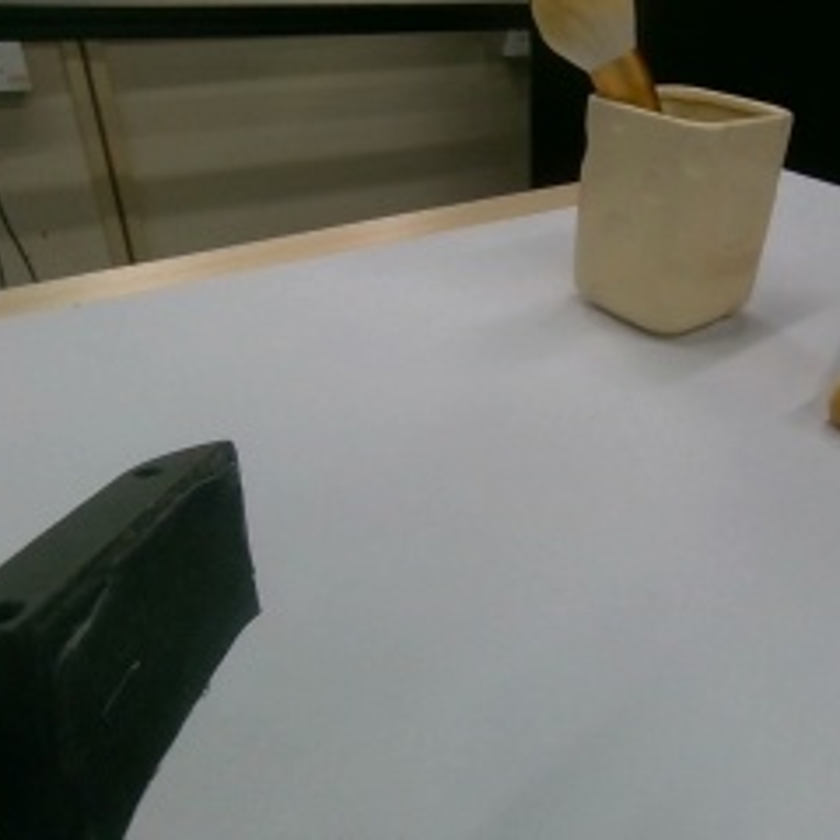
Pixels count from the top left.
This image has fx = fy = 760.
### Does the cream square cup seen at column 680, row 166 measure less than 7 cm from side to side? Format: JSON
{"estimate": false}

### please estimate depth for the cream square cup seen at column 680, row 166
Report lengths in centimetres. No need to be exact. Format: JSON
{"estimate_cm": 35}

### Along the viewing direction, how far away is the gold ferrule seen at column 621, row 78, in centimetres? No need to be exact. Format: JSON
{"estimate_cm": 36}

